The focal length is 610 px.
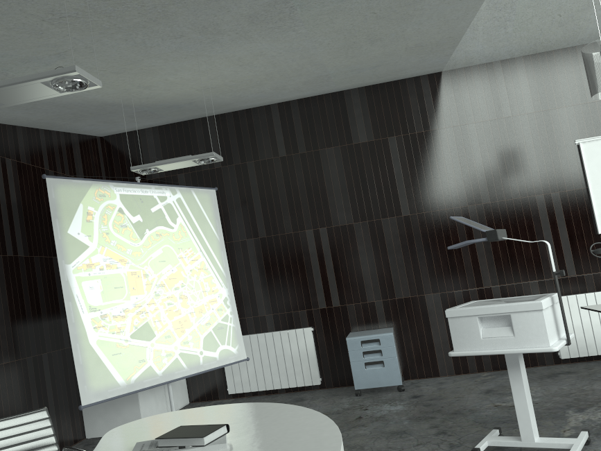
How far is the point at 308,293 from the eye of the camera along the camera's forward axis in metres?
6.82

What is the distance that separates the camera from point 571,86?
260 inches

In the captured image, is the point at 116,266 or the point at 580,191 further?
the point at 580,191

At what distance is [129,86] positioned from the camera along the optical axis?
4.79 metres

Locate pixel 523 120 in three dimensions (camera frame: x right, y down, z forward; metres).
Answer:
(2.36, -1.11, 6.63)

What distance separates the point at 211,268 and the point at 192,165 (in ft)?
6.51

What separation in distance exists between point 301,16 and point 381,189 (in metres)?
3.31

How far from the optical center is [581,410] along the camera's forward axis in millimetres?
4549

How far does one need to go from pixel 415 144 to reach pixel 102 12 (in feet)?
14.4

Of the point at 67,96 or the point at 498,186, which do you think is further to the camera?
the point at 498,186

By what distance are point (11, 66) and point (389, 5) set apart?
230 cm

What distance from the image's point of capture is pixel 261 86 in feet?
19.1

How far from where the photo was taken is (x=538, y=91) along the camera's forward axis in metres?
6.64

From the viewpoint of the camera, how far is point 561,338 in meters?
3.64

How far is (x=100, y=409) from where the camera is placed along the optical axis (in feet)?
19.0

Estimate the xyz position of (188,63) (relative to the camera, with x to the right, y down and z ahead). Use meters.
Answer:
(-0.80, -1.15, 4.37)

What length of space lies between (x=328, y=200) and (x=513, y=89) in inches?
90.2

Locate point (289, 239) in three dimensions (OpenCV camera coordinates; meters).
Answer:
(-0.13, 0.15, 6.90)

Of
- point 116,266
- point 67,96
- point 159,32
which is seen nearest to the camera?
point 159,32

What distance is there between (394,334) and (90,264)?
3.23m

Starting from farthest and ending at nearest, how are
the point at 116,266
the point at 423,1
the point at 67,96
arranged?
the point at 116,266 → the point at 67,96 → the point at 423,1

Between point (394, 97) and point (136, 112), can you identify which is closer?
point (136, 112)

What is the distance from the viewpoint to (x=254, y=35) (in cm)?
393
